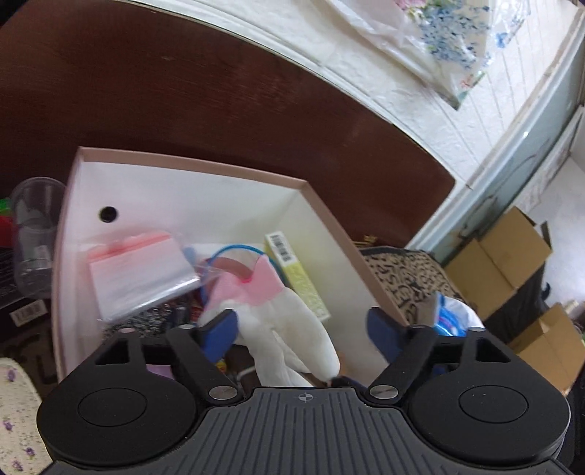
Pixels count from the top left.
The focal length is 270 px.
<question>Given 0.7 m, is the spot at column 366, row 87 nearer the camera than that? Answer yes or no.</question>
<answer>Yes.</answer>
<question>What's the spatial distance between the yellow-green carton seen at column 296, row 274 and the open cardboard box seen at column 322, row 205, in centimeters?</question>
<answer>Around 8.7 cm.</answer>
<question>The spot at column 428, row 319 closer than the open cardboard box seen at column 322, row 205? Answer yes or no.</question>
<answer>No.</answer>
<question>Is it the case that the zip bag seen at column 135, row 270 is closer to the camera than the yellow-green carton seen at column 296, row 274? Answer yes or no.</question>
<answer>Yes.</answer>
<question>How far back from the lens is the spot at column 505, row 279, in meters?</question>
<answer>Around 1.044 m.</answer>
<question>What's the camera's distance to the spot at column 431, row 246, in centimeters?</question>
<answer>Around 90.0 cm.</answer>
